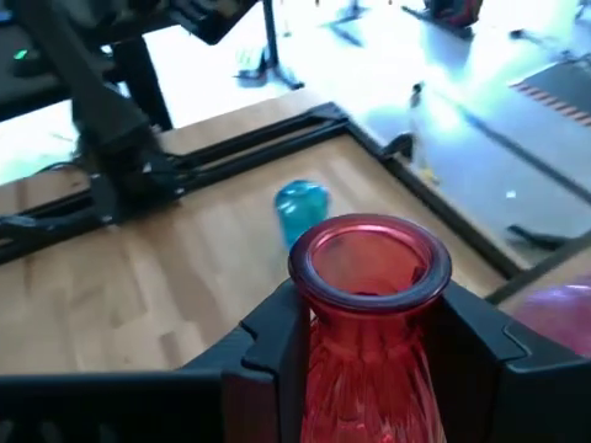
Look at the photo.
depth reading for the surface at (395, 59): 2.71 meters
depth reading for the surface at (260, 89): 2.50 meters
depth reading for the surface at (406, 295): 0.08 meters
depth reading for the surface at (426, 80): 2.50 meters
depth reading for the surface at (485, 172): 1.88 meters
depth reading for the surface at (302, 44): 2.96 meters
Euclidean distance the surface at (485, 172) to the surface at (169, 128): 1.51 meters
